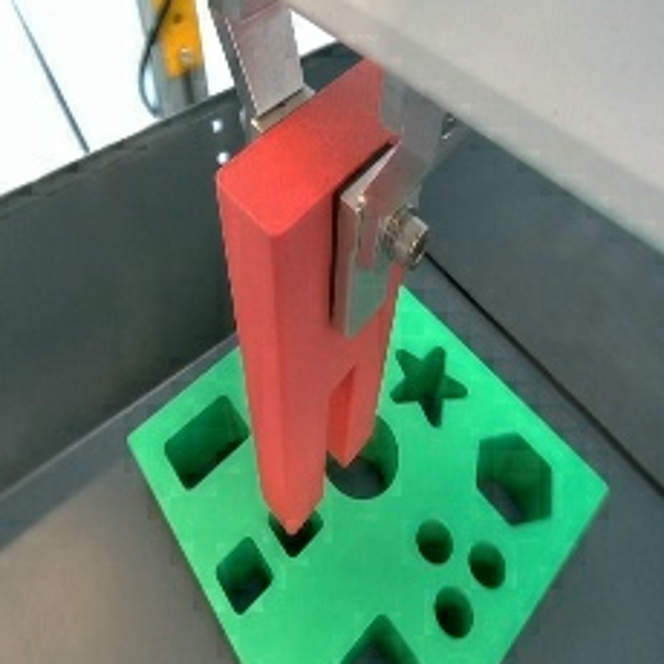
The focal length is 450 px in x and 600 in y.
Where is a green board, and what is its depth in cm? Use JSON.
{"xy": [422, 509], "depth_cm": 28.4}
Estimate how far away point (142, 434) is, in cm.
31.1
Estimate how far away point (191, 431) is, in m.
0.32
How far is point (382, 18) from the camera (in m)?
0.08
